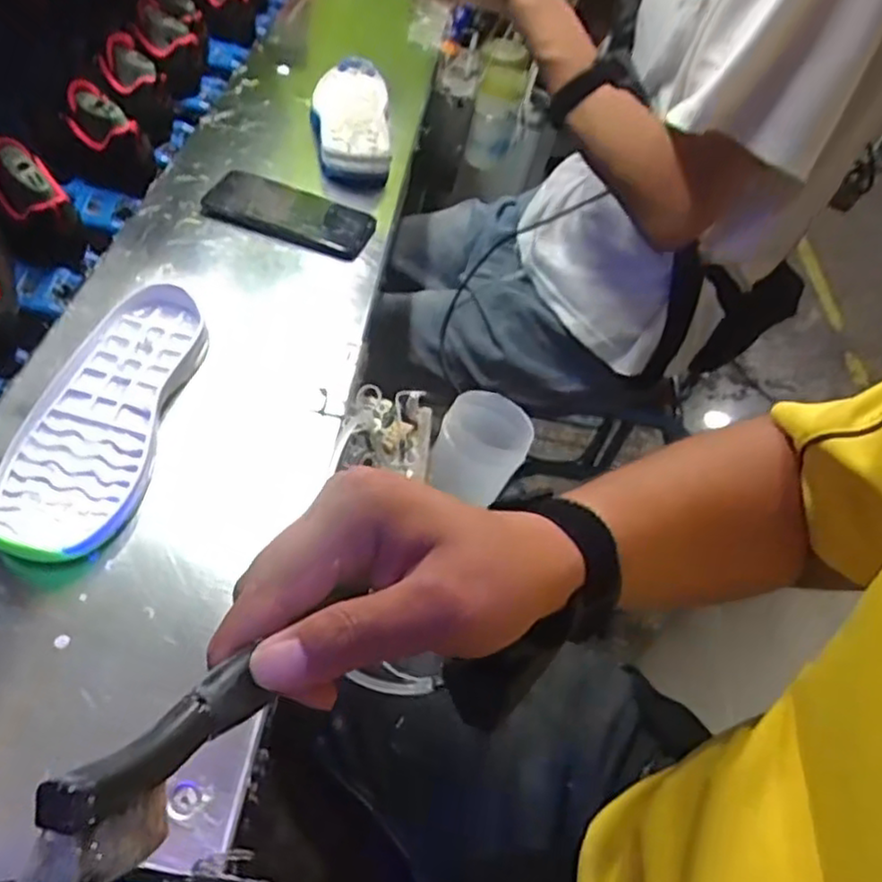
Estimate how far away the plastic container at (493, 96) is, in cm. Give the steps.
Edges: (509, 38), (485, 171)
True size ~ 20.9 cm
Size in the image = sqrt((509 - 485)**2 + (171 - 38)**2) = 135 px
Focal length ~ 690 px
Depth = focal length * true size / size in the image = 690 * 20.9 / 135 = 106.8 cm
